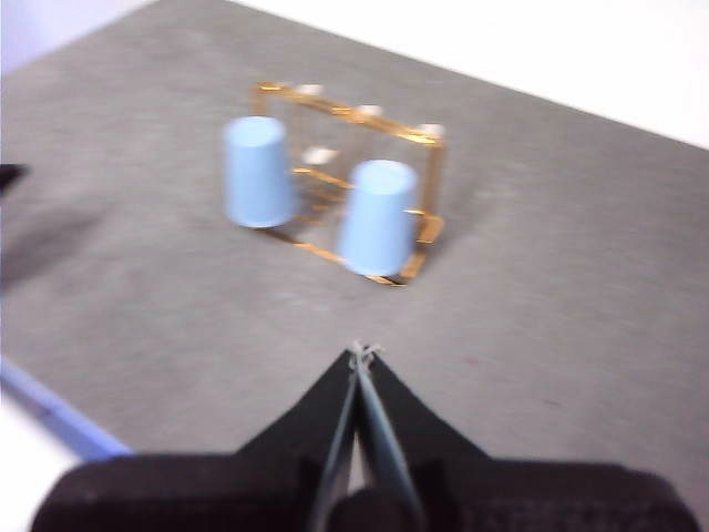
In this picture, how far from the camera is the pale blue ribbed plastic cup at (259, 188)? 54.0 cm
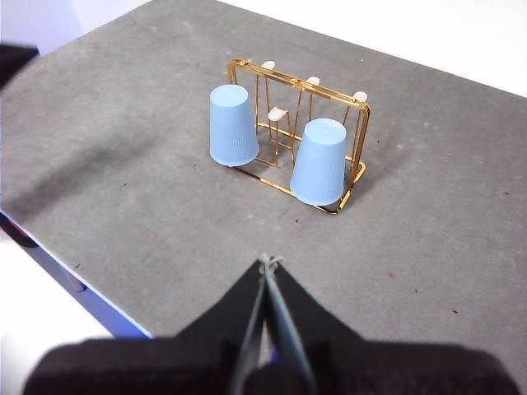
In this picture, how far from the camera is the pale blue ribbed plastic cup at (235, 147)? 55.8 cm
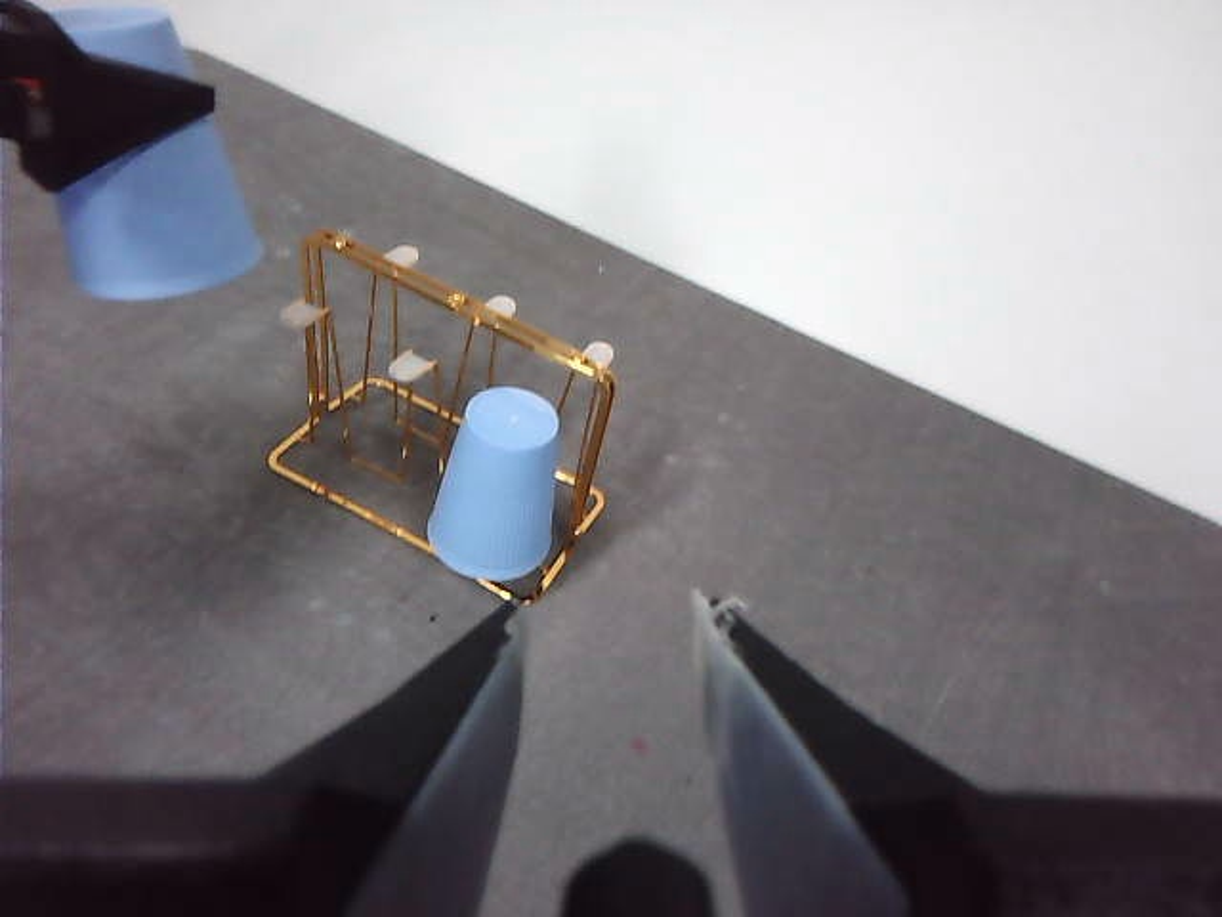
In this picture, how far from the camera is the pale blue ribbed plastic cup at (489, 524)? 52.1 cm
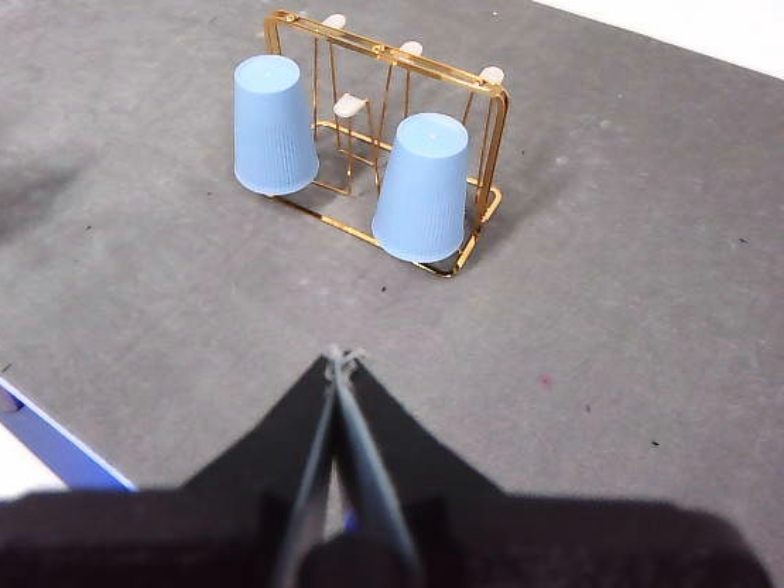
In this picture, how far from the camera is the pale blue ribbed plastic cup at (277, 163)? 55.7 cm
